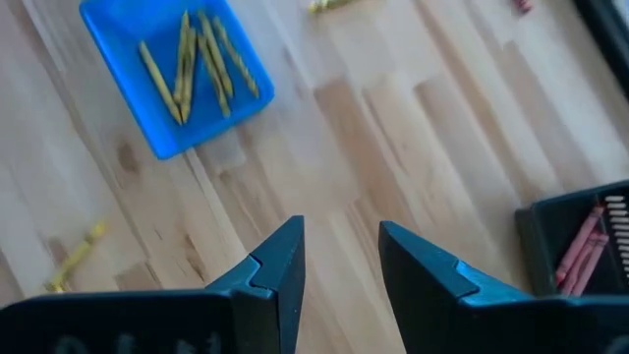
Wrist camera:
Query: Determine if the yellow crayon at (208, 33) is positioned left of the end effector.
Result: yes
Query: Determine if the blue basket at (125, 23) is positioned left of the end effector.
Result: yes
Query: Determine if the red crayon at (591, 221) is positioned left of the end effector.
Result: no
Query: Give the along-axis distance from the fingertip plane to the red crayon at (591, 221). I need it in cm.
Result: 17.8 centimetres
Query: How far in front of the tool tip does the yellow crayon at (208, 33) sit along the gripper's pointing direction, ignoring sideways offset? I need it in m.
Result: 0.250 metres
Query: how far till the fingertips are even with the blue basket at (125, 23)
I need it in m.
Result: 0.236 metres
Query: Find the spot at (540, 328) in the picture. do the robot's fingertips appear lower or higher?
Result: higher
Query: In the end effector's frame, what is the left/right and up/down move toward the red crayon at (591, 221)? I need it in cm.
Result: 25.5 centimetres right / 9.4 centimetres down
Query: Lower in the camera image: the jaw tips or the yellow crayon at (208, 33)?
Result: the jaw tips
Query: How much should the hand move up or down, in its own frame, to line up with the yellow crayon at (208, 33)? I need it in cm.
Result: 7.8 centimetres up
